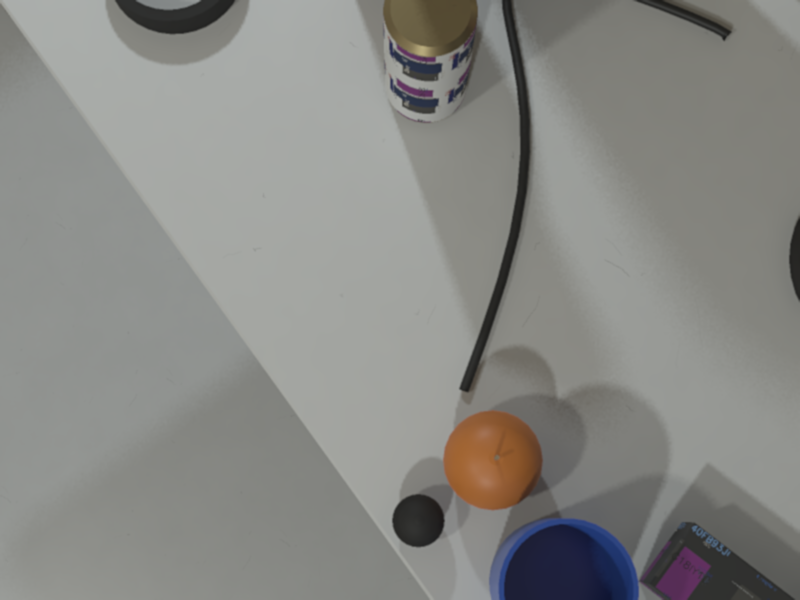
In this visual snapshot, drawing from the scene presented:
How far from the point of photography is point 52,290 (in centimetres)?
146.4

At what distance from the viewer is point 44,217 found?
1.48 m

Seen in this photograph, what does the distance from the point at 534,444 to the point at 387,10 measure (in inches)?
10.47

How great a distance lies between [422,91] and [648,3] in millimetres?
181

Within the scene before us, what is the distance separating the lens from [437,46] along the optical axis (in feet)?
2.42

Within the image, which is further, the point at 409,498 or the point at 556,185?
the point at 556,185

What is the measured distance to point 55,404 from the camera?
4.737ft

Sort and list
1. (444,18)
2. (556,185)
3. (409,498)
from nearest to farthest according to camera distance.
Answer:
1. (444,18)
2. (409,498)
3. (556,185)

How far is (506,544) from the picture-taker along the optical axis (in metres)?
0.79

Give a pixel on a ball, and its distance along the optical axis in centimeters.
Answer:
(418,520), 79.7 centimeters

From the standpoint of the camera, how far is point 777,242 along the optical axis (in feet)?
2.81

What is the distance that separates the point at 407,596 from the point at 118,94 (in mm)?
725

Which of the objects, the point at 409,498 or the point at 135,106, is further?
the point at 135,106

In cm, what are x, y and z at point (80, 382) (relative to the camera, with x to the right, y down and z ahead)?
(-34.6, 8.9, 144.8)

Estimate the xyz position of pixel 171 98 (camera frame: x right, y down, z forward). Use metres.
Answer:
(-0.149, -0.131, 0.873)

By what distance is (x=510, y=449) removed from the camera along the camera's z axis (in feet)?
2.57

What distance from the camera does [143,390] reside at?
1.45 metres

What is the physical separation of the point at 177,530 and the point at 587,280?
2.358 ft
